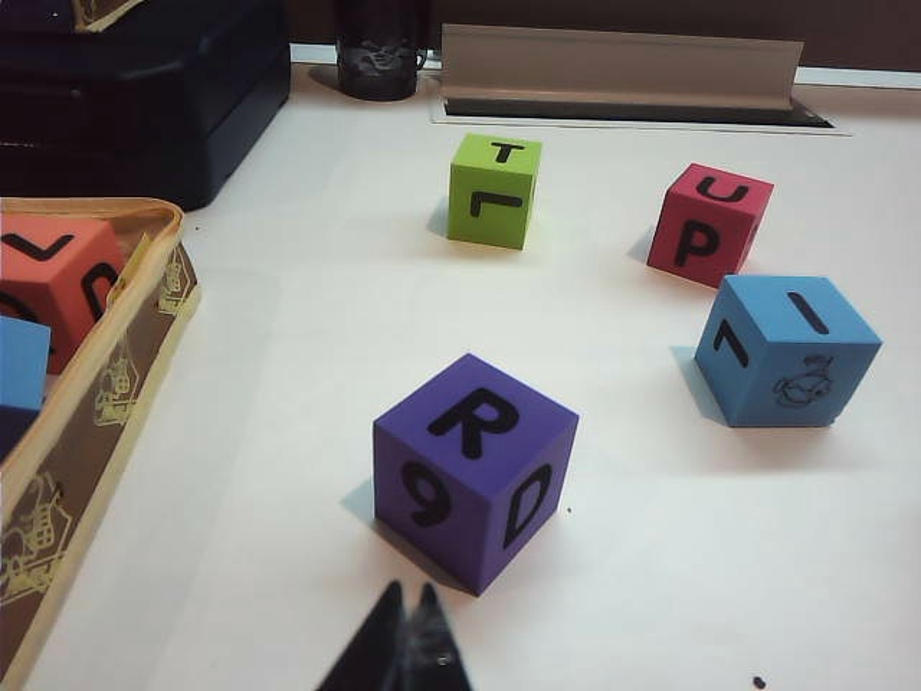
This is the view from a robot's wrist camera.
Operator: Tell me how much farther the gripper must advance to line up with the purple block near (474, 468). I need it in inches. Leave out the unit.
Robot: 3.7
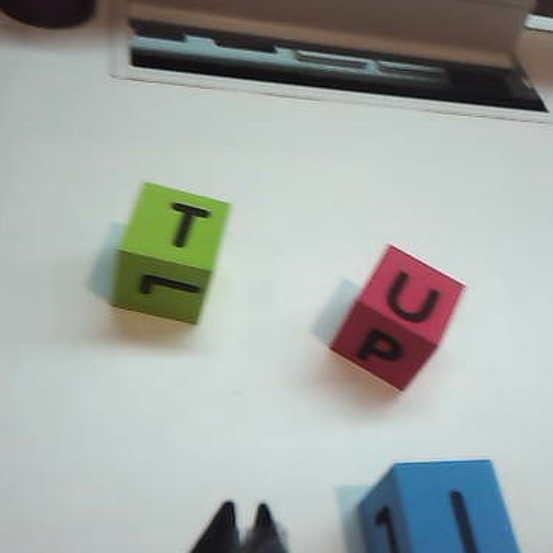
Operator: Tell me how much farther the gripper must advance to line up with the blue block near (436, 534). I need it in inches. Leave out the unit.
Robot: 5.3
